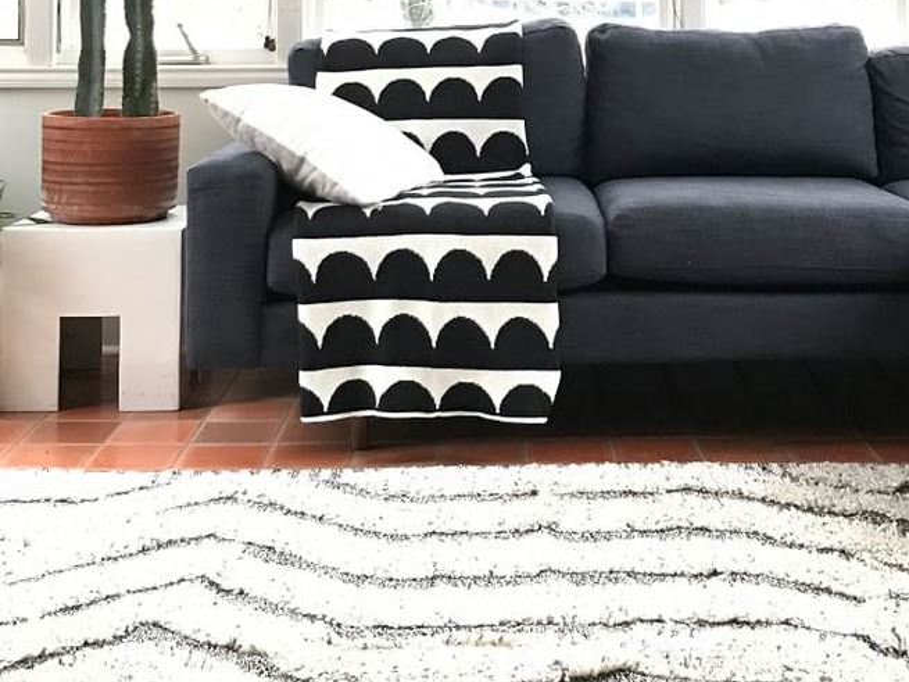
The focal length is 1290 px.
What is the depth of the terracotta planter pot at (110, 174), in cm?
318.8
